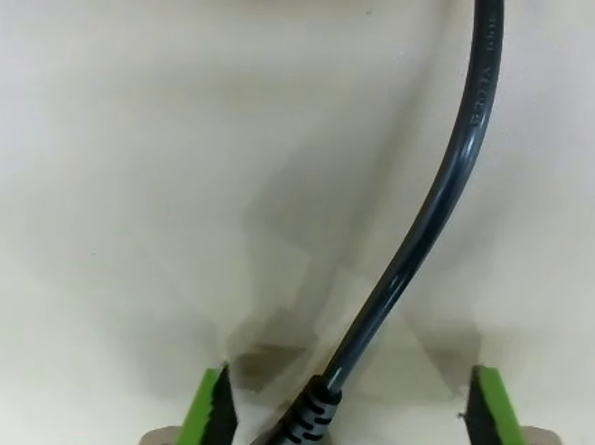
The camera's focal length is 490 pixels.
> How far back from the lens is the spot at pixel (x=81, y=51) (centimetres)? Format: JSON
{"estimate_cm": 12.2}
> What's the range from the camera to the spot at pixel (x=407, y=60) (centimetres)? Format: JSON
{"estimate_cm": 11.5}
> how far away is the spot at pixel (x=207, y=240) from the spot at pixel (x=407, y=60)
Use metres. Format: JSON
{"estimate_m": 0.073}
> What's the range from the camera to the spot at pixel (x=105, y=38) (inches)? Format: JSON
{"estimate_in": 4.7}
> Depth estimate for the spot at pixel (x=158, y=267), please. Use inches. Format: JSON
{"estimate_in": 5.6}
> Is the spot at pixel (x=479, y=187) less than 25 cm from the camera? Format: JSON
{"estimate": true}
